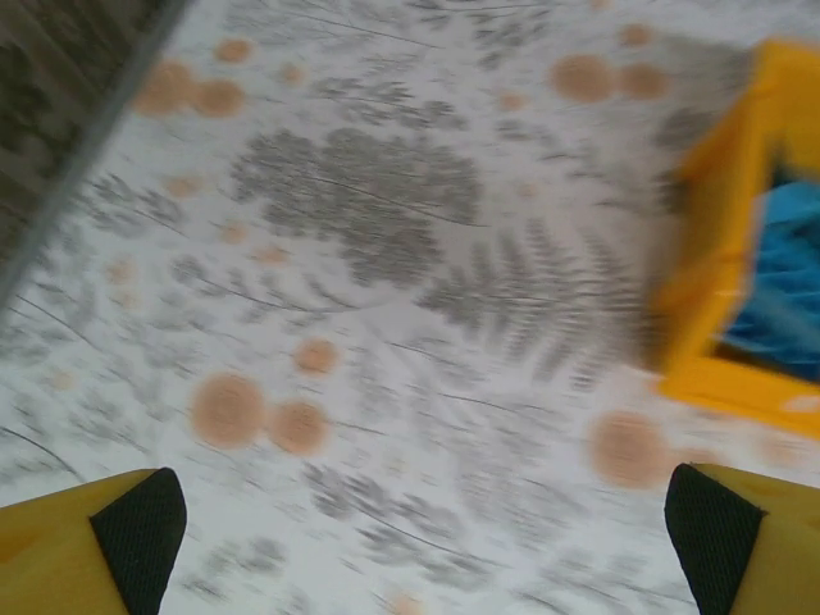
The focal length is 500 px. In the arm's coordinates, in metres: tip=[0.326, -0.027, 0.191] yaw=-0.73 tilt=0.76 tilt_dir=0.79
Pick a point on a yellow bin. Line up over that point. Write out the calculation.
Yellow bin: pixel (718, 256)
Where the gripper would land: (406, 476)
Gap right in the picture ≈ 0.140 m
Gap up in the picture ≈ 0.093 m
Picture right, in the arm's axes = (cos(yaw), sin(yaw)) = (cos(-0.73), sin(-0.73)) = (0.745, -0.667)
Picture up, in the arm's axes = (-sin(yaw), cos(yaw)) = (0.667, 0.745)
Move = gap right * picture right + gap up * picture up = 0.140 * (0.745, -0.667) + 0.093 * (0.667, 0.745) = (0.166, -0.024) m
Goal = tip + move = (0.326, -0.027) + (0.166, -0.024) = (0.492, -0.051) m
Length of the move = sqrt(0.166^2 + (-0.024)^2) = 0.168 m
Lined up already (within 0.02 m)? 0.168 >= 0.02, so no
